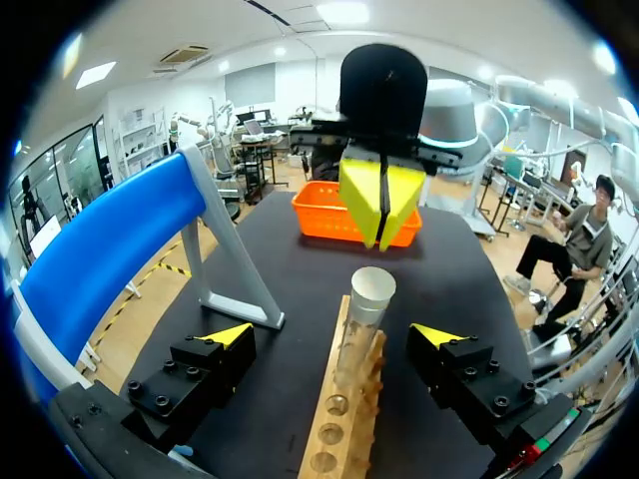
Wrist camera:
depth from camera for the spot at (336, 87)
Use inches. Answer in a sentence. The spot at (336, 87) has a depth from the camera of 154.3 inches.
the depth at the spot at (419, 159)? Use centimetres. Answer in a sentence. In camera coordinates, the spot at (419, 159) has a depth of 14.5 centimetres.
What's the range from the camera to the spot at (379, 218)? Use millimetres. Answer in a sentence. The spot at (379, 218) appears at a camera distance of 91 millimetres.
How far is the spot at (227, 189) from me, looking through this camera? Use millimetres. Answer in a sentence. From the viewpoint of this photo, the spot at (227, 189) is 2339 millimetres away.
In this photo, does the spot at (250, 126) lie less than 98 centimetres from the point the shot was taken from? No.
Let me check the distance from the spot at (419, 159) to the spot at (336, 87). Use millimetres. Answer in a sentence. The distance of the spot at (419, 159) from the spot at (336, 87) is about 5331 millimetres.
